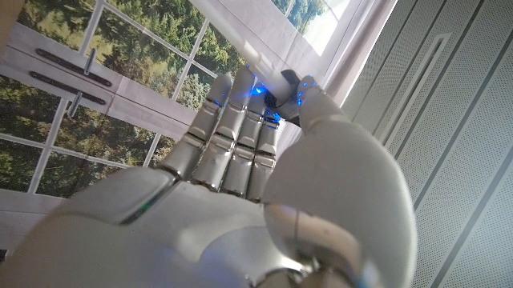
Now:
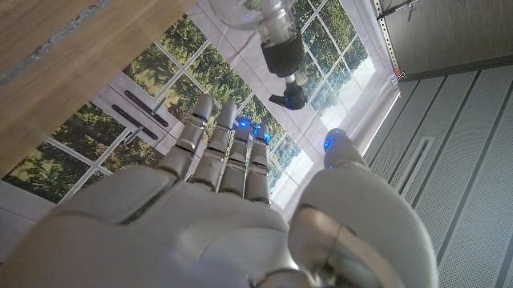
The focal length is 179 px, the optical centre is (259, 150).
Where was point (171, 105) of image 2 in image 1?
[106, 57]
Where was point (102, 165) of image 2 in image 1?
[55, 145]
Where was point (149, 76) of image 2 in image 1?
[58, 22]
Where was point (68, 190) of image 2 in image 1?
[31, 177]
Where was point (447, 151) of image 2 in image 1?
[464, 48]
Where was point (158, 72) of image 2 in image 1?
[68, 13]
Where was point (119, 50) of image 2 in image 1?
out of view
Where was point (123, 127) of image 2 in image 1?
[58, 97]
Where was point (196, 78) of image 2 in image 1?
[125, 12]
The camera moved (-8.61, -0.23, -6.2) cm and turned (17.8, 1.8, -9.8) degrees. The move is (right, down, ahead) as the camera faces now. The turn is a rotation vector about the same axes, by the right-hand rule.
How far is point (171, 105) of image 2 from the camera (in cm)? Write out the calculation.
Match in image 1: (106, 57)
Lens distortion: small, but non-square pixels can throw off triangulation
Estimated depth ≈ 51.0 cm
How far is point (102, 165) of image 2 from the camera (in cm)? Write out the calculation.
Match in image 1: (55, 145)
Lens distortion: small
Without the rotation = (55, 145) rotated by (-17.8, -1.8, 9.8) degrees = (39, 165)
Shift in x = 39 - 102 = -63 px
Pixels from centre = 39 - 259 = -220 px
Depth = (focal length · move right - pixels from centre · move ahead) / shift = (179 · (-8.61) - (-220) · (-6.2)) / (-63) = (-1541.19 - 1364) / (-63) = -2905.19 / (-63) = 46.1 cm
